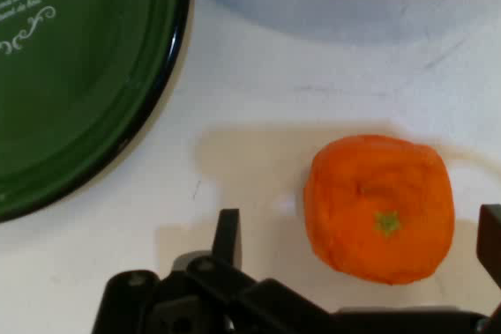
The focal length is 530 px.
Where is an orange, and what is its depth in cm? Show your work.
Location: (380, 207)
Endpoints: (304, 209), (454, 209)
Size in the image = 454 - 304 = 150 px
Real size ≈ 5.7 cm
Distance from the camera = focal length × real size / size in the image = 530 × 5.7 / 150 = 20.1 cm
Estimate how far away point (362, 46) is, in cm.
24.4
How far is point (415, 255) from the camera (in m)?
0.197
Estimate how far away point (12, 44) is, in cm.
26.3
